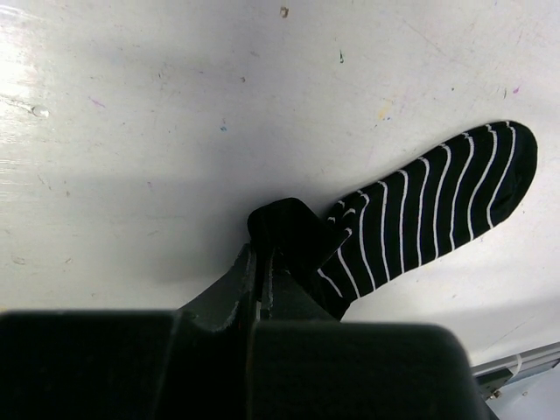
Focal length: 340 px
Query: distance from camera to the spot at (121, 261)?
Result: 0.132 m
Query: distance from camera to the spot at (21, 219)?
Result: 0.108 m
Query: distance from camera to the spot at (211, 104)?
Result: 0.110 m
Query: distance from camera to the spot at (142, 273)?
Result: 0.139 m
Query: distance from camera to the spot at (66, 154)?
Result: 0.103 m
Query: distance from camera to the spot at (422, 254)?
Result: 0.194 m
